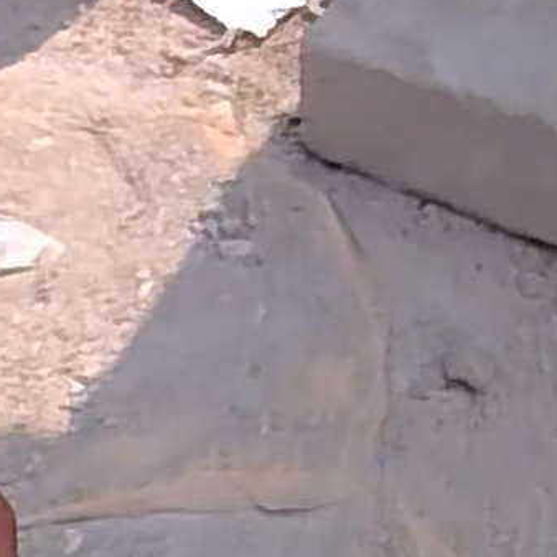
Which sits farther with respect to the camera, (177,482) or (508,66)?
(508,66)

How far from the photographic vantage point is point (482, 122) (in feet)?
1.739

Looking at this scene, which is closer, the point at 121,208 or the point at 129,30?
the point at 121,208

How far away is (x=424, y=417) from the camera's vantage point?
1.649 ft

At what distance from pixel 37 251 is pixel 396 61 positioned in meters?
0.184

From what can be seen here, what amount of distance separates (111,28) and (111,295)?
0.212 metres

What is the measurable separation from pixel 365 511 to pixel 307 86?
0.209 m

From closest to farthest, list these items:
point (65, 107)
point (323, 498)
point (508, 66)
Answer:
point (323, 498) < point (508, 66) < point (65, 107)

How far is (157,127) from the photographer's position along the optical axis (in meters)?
0.623

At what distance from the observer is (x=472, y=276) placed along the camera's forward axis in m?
0.556

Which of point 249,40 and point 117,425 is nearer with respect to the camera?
point 117,425

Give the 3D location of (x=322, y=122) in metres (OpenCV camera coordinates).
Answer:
(0.021, -0.075, 0.588)

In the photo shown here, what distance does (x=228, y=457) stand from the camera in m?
0.489

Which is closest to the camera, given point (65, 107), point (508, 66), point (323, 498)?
point (323, 498)

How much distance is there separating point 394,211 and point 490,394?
0.114 metres

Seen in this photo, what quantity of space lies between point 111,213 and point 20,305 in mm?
67

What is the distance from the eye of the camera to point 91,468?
487 mm

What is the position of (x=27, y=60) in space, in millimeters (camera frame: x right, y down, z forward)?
(-140, -122, 678)

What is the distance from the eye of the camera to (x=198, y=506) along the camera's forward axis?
18.77 inches

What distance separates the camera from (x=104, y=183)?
59.6 centimetres

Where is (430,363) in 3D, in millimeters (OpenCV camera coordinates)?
(64, 36, 521)

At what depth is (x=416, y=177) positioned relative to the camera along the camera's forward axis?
577 mm

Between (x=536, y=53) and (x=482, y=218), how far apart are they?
0.078m
